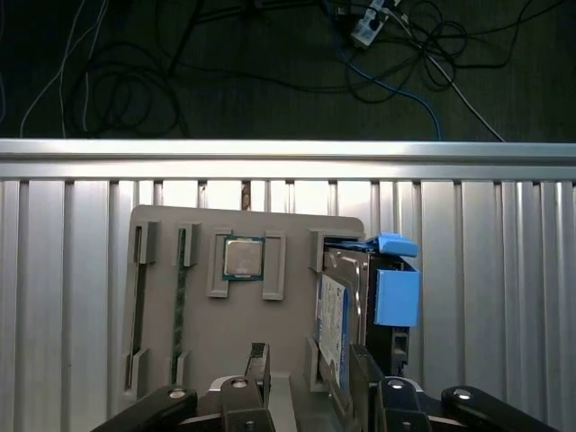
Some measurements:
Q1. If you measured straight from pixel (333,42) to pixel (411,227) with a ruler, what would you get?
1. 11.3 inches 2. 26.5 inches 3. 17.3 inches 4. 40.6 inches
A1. 4. 40.6 inches

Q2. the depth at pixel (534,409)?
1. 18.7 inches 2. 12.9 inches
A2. 2. 12.9 inches

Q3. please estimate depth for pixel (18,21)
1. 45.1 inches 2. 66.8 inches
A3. 1. 45.1 inches

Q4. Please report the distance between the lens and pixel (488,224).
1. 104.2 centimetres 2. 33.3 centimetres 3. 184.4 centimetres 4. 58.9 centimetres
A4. 2. 33.3 centimetres

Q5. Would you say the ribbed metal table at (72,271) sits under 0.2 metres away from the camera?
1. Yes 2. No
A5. 2. No

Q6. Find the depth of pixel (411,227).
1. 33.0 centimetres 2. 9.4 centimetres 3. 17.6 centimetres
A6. 1. 33.0 centimetres

